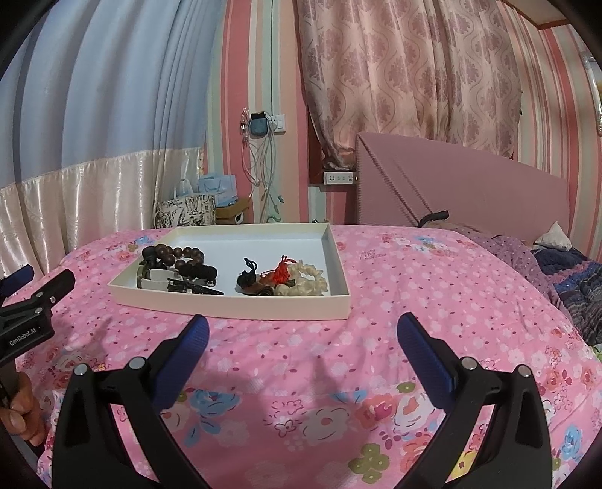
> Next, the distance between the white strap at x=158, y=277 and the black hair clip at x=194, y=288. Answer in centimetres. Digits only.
8.3
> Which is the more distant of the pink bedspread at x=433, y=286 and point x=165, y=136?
point x=165, y=136
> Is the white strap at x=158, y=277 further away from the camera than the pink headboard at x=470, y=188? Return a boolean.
False
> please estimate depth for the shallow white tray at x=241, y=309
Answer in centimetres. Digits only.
24.2
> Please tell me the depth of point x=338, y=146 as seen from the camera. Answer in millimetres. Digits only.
1061
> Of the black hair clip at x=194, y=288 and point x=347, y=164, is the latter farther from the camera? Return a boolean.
True
